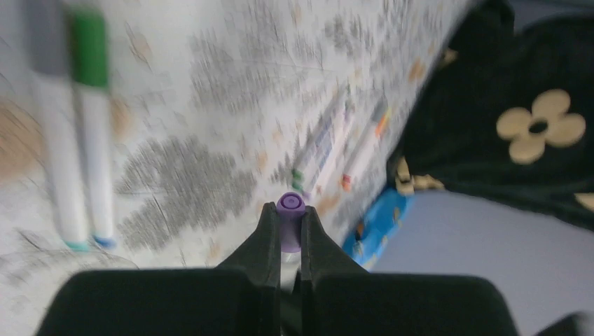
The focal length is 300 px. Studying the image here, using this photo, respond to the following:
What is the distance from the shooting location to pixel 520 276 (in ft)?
2.188

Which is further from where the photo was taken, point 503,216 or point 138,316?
point 503,216

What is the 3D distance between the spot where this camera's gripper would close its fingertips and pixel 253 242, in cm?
5.7

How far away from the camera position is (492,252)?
27.31 inches

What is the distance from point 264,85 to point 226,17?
60 millimetres

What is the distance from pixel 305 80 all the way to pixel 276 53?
1.95 inches

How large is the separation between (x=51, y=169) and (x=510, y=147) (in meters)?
0.574

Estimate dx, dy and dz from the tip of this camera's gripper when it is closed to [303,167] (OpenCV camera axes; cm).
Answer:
(0.7, -2.3, 17.0)

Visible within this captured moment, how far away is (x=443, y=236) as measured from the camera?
75.3 centimetres

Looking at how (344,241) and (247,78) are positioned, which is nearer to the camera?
(247,78)

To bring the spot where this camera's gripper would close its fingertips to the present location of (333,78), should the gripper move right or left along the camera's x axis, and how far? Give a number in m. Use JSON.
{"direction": "right", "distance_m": 0.036}

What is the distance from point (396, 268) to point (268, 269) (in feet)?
2.753

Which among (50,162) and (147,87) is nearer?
(50,162)

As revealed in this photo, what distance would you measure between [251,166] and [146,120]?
109mm

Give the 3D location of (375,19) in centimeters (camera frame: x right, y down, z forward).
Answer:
(8.0, -15.7, 30.9)

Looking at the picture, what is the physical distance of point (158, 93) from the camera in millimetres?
164

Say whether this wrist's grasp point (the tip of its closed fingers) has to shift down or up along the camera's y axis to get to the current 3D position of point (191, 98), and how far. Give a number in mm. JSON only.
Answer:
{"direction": "up", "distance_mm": 63}

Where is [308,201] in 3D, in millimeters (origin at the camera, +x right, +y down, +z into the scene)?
(13, 39, 393)

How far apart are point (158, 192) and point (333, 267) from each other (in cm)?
15.6

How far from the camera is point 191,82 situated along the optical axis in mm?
177

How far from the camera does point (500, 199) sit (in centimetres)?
57.6

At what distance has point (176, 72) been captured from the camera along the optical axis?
16.7 centimetres

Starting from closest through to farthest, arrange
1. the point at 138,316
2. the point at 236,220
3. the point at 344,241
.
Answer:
1. the point at 138,316
2. the point at 236,220
3. the point at 344,241

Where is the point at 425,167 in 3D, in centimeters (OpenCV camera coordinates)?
(24.6, -0.7, 58.3)

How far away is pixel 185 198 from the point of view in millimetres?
218

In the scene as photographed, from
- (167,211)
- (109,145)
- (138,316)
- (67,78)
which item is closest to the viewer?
(138,316)

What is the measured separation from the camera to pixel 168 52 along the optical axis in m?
0.157
